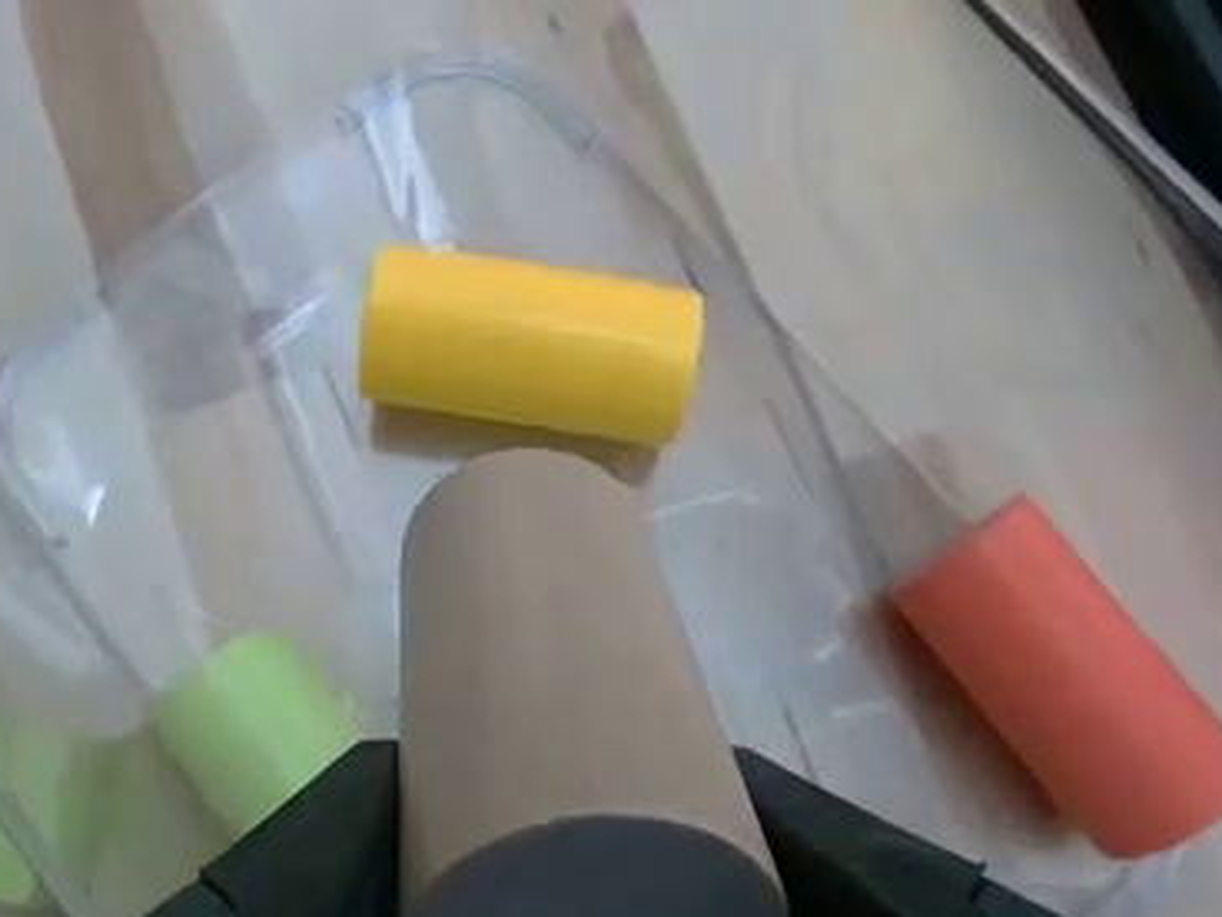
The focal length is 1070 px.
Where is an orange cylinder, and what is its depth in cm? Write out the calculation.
Position in the image: (1070, 676)
Edge pixels: (950, 545), (1197, 832)
Span in the image = √((1197 - 950)² + (832 - 545)²) = 379 px
Actual span ≈ 6.2 cm
Depth = focal length · actual span / span in the image = 1070 · 6.2 / 379 = 17.5 cm
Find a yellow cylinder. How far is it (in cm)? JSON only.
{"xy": [532, 343], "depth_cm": 19.2}
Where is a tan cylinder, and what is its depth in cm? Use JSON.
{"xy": [549, 679], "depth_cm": 9.2}
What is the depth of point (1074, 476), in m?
0.222
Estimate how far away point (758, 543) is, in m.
0.219
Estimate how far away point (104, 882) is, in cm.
20.5
